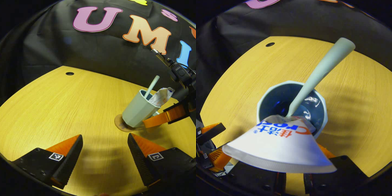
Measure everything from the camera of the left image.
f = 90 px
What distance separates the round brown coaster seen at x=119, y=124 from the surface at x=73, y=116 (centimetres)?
14.8 cm or so.

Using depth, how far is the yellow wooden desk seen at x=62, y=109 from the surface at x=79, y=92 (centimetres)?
12.0 cm or so.

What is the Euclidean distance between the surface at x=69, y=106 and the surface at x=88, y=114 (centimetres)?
They're about 6.9 cm apart.

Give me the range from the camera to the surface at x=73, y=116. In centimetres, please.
The surface at x=73, y=116 sits about 25.0 cm away.

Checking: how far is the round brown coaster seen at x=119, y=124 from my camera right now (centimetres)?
Close to 25.8 cm.

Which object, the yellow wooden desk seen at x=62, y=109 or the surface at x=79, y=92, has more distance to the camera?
Probably the surface at x=79, y=92.

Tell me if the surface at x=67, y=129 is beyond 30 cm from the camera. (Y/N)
N.

